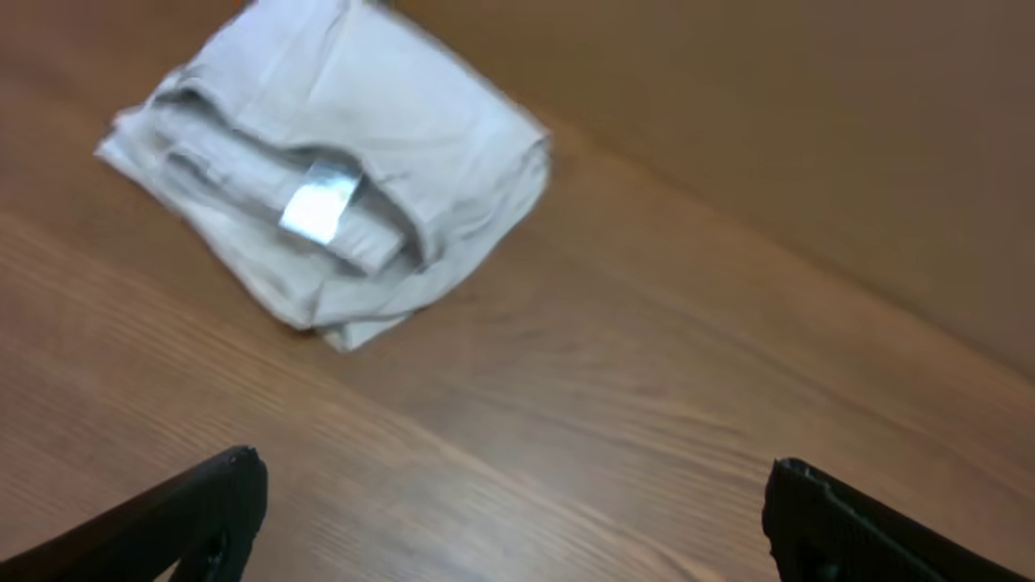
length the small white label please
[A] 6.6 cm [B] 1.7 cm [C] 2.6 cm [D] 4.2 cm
[A]
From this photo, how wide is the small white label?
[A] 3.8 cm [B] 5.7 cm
[A]
